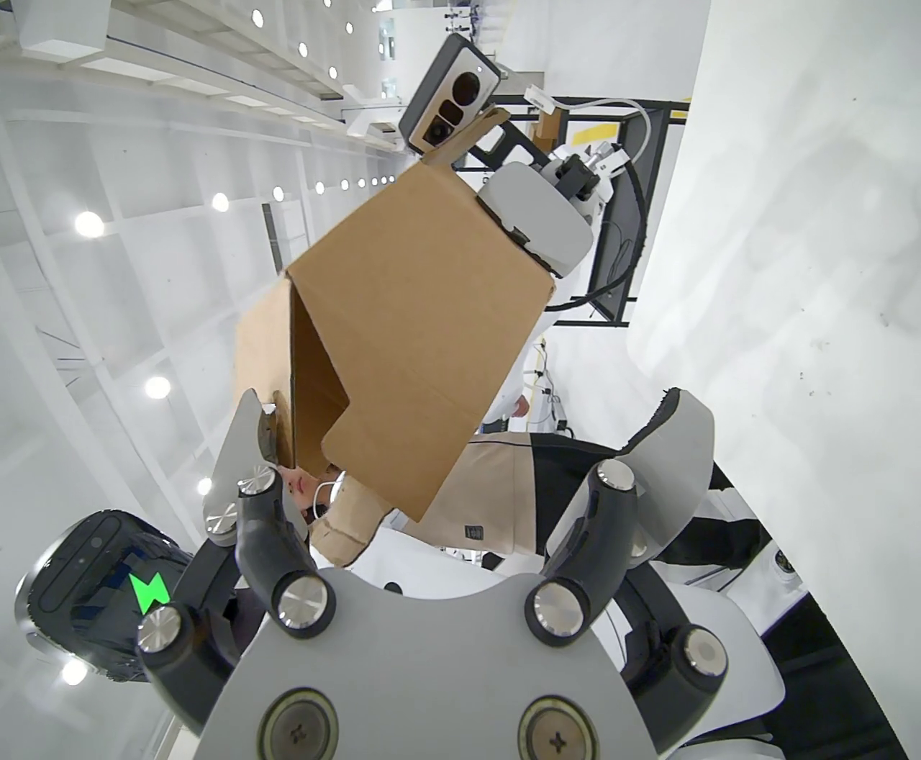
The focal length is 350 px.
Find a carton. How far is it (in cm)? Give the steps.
Pixel: (385, 341)
Edges: (318, 241), (513, 362)
Span in pixels = sqrt((513 - 318)^2 + (362 - 241)^2) = 229 px
Physical span ≈ 8.4 cm
Distance from the camera = focal length * physical span / span in pixels = 350 * 8.4 / 229 = 12.8 cm
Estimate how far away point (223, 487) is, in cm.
9.3
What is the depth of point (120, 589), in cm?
36.6
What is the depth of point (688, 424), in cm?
9.3
